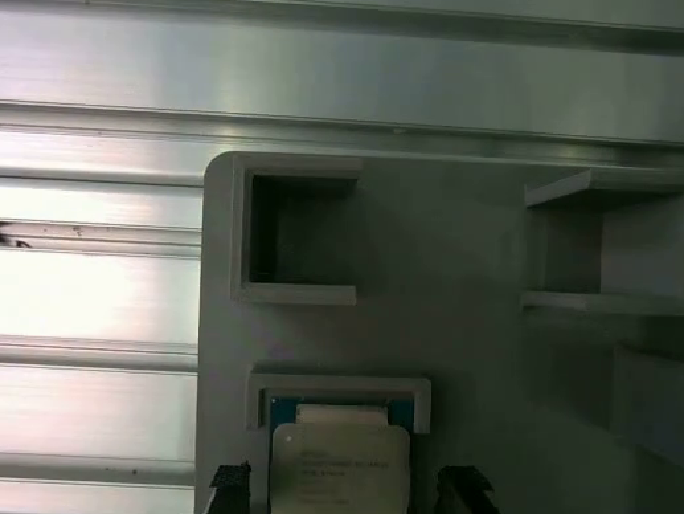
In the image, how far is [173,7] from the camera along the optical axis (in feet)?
0.587

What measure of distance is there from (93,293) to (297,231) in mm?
73

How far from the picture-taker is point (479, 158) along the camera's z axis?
186 millimetres

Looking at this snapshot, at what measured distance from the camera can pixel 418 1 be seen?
0.606 ft

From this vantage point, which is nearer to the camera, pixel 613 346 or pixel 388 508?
pixel 388 508

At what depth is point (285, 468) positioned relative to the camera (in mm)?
157

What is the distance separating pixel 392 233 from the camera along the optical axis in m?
0.176

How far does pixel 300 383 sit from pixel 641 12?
174 mm

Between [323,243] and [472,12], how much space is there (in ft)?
0.315

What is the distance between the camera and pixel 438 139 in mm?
185

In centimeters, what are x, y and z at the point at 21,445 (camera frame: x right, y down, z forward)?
(-11.1, 6.5, 17.1)

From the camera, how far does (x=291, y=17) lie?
7.17 inches

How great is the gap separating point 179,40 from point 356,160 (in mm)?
85

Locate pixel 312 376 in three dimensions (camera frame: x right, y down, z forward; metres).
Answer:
(-0.009, 0.038, 0.163)

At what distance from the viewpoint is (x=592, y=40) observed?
0.191 m

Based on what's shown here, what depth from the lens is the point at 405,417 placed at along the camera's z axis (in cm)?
16.3

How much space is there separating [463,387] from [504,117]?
0.309 feet

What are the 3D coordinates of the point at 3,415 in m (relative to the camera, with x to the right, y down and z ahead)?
(-0.117, 0.054, 0.171)

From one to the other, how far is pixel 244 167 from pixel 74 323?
89 mm

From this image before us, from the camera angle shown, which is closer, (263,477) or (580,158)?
(263,477)
